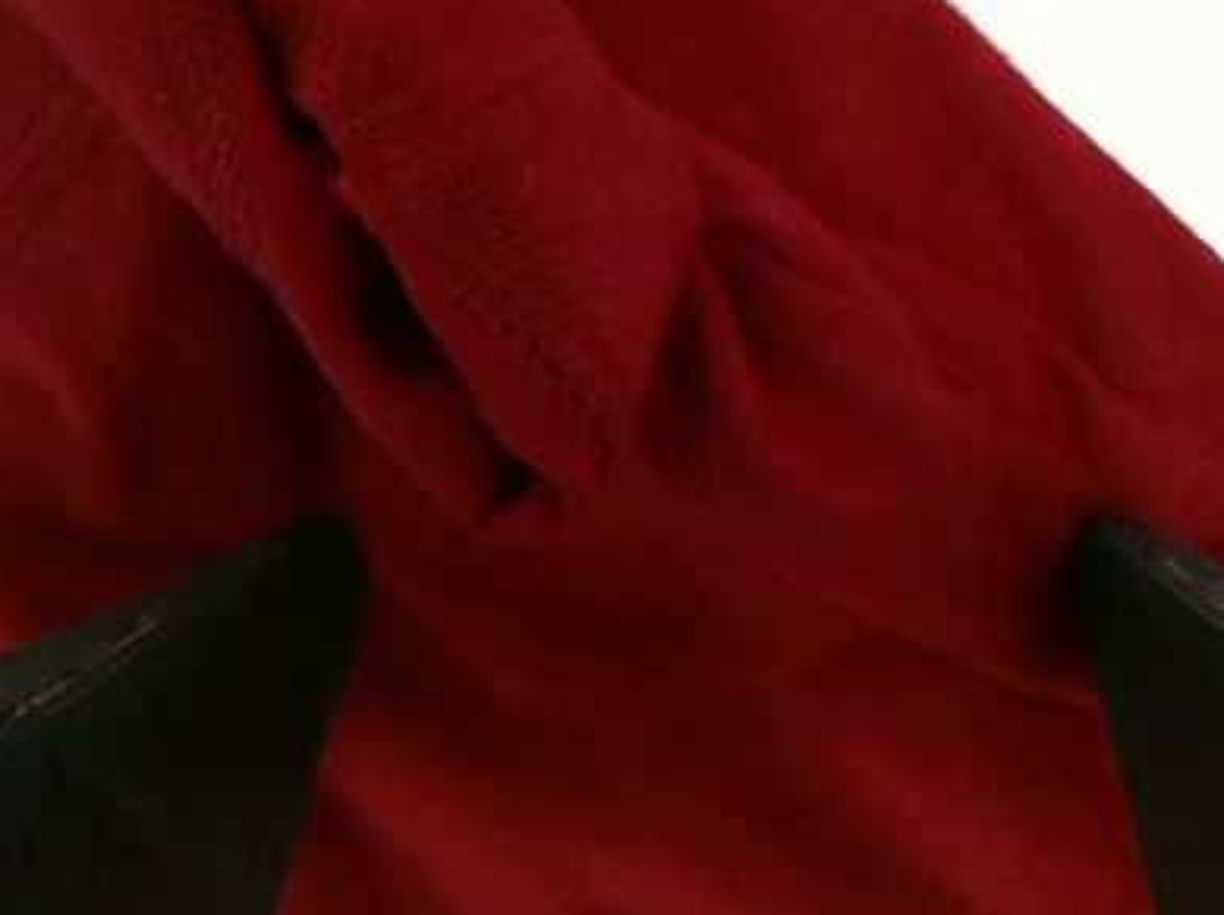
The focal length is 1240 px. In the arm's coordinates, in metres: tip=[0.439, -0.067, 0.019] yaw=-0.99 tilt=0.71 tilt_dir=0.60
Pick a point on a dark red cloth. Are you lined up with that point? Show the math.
Dark red cloth: at (505, 187)
Where the gripper would land if lowered straight down: (706, 541)
Offset right in the image ≈ -0.018 m
Offset up in the image ≈ 0.043 m
Image right, in the arm's axes = (cos(yaw), sin(yaw)) = (cos(-0.99), sin(-0.99)) = (0.549, -0.836)
Image up, in the arm's axes = (-sin(yaw), cos(yaw)) = (0.836, 0.549)
Move = offset right × image right + offset up × image up = -0.018 × (0.549, -0.836) + 0.043 × (0.836, 0.549) = (0.026, 0.039) m
Target = tip + move = (0.439, -0.067) + (0.026, 0.039) = (0.465, -0.028) m
Distance to move = √(0.026² + 0.039²) = 0.047 m
Lined up (within 0.02 m)? 0.047 ≥ 0.02, so no
